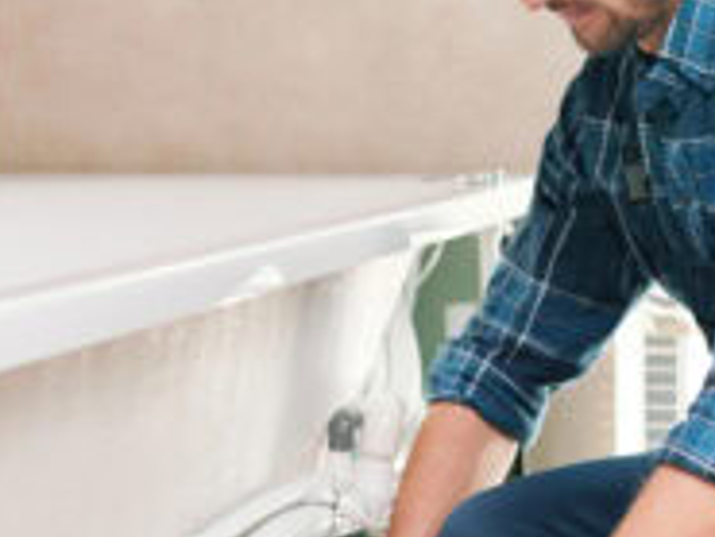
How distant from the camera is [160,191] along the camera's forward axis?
2.77 m

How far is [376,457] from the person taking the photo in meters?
2.19

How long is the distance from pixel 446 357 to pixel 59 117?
4.70ft

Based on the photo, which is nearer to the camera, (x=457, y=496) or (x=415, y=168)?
(x=457, y=496)

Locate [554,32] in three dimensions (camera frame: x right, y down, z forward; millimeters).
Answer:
(280, -335, 2858)

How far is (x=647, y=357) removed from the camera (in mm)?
2983

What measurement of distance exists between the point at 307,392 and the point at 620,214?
44 centimetres

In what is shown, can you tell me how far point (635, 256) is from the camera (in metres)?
1.86

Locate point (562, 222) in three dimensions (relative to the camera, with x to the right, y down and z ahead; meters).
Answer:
(0.19, -0.04, 1.87)

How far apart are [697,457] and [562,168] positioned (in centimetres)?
58

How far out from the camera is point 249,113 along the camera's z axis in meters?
3.04

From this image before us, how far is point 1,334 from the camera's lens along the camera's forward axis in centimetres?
140

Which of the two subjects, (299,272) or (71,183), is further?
(71,183)

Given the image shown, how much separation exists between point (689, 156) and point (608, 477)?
0.44 meters

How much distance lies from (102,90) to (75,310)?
5.42 ft

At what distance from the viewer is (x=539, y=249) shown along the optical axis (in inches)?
73.9

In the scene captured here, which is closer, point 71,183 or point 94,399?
point 94,399

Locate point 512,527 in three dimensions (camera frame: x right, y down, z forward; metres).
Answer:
(0.15, 0.26, 1.97)

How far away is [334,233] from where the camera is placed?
2.04 m

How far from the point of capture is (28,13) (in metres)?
3.17

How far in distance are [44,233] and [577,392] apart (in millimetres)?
906
